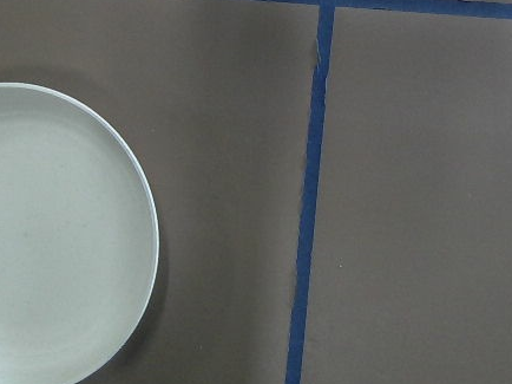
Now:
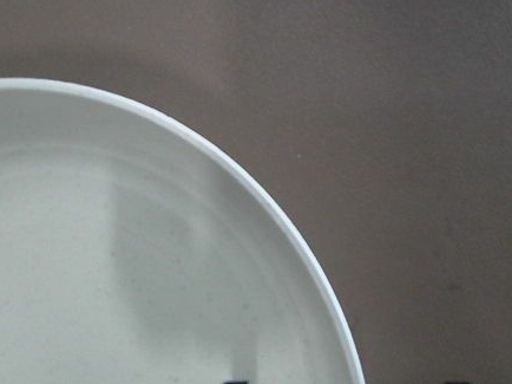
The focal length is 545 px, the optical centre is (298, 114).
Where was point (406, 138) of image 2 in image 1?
[202, 127]
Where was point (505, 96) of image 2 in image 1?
[248, 113]
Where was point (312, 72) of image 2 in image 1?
[162, 91]
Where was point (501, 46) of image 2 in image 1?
[250, 90]
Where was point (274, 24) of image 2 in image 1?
[147, 66]
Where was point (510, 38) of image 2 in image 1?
[254, 86]
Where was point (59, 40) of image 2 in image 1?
[45, 62]
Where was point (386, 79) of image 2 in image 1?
[196, 99]
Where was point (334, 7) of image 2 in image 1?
[176, 62]
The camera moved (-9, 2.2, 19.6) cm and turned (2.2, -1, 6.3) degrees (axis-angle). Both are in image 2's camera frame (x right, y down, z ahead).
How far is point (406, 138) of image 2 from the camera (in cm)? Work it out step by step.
In image 1: (202, 127)
Lens distortion: small
Without the rotation = (202, 127) rotated by (-2.2, 1, -6.3) degrees = (215, 158)
Parallax in x = 215 - 406 = -191 px
Pixels from centre = 215 - 298 = -83 px
Depth = (focal length * move right - pixels from centre * move ahead) / parallax = (545 * (-9) - (-83) * 19.6) / (-191) = (-4905 - (-1626.8)) / (-191) = -3278.2 / (-191) = 17.2 cm
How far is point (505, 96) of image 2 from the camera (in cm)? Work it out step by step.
In image 1: (248, 113)
Lens distortion: small
Without the rotation = (248, 113) rotated by (-2.2, 1, -6.3) degrees = (259, 139)
Parallax in x = 259 - 505 = -246 px
Pixels from centre = 259 - 298 = -39 px
Depth = (focal length * move right - pixels from centre * move ahead) / parallax = (545 * (-9) - (-39) * 19.6) / (-246) = (-4905 - (-764.4)) / (-246) = -4140.6 / (-246) = 16.8 cm
